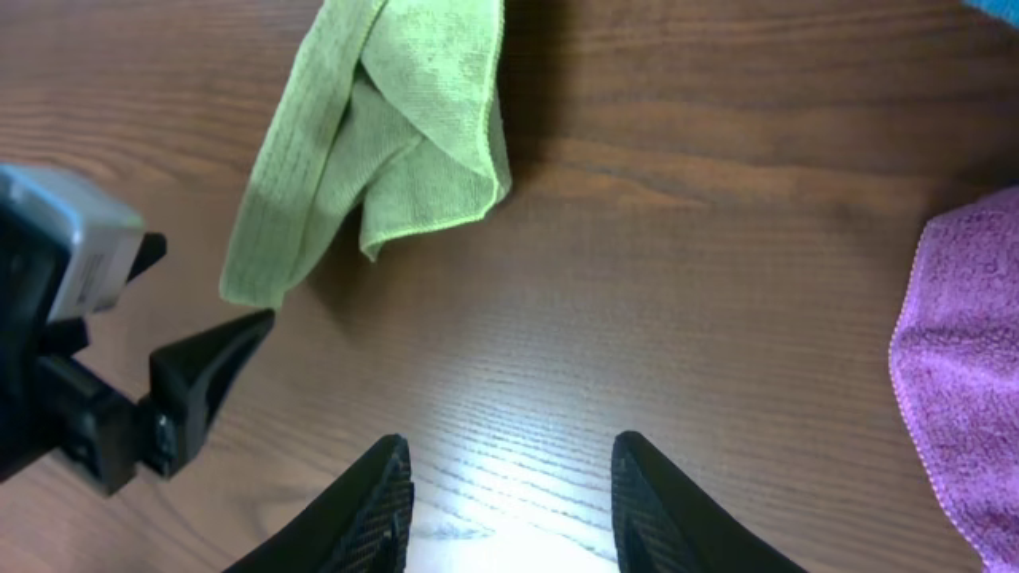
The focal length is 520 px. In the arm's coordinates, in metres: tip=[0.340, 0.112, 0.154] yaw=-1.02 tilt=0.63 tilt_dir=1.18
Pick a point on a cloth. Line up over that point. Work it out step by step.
Cloth: at (952, 355)
Where the gripper would land: (643, 382)
Offset right in the image ≈ 0.115 m
Offset up in the image ≈ 0.016 m
Image right, in the arm's axes = (cos(yaw), sin(yaw)) = (cos(-1.02), sin(-1.02)) = (0.523, -0.852)
Image up, in the arm's axes = (-sin(yaw), cos(yaw)) = (0.852, 0.523)
Move = offset right × image right + offset up × image up = 0.115 × (0.523, -0.852) + 0.016 × (0.852, 0.523) = (0.074, -0.090) m
Target = tip + move = (0.340, 0.112) + (0.074, -0.090) = (0.414, 0.022) m
Distance to move = √(0.074² + (-0.090)²) = 0.117 m
Lined up before moving (within 0.02 m)? 0.117 ≥ 0.02, so no
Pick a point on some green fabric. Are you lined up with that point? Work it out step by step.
Green fabric: at (384, 140)
Where the gripper would land: (643, 382)
Offset right in the image ≈ -0.134 m
Offset up in the image ≈ 0.127 m
Image right, in the arm's axes = (cos(yaw), sin(yaw)) = (cos(-1.02), sin(-1.02)) = (0.523, -0.852)
Image up, in the arm's axes = (-sin(yaw), cos(yaw)) = (0.852, 0.523)
Move = offset right × image right + offset up × image up = -0.134 × (0.523, -0.852) + 0.127 × (0.852, 0.523) = (0.038, 0.181) m
Target = tip + move = (0.340, 0.112) + (0.038, 0.181) = (0.378, 0.293) m
Distance to move = √(0.038² + 0.181²) = 0.185 m
Lined up (within 0.02 m)? 0.185 ≥ 0.02, so no
